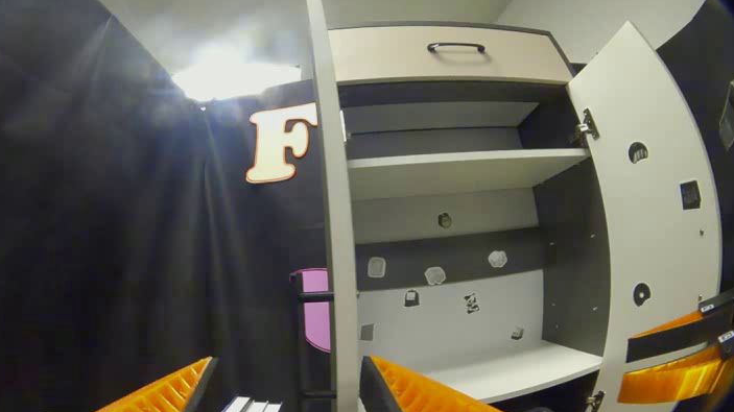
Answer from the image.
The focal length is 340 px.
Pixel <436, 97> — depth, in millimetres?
Pixel <436, 97> sits about 616 mm away.
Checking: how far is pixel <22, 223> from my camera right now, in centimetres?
About 32.3 cm.
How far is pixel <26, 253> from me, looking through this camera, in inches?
Roughly 12.8 in from the viewpoint.
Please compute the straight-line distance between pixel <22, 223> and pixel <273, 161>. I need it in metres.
Just about 0.804 m.
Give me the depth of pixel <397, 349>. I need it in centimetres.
It's 76.8 cm away.
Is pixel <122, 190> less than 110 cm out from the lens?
Yes.
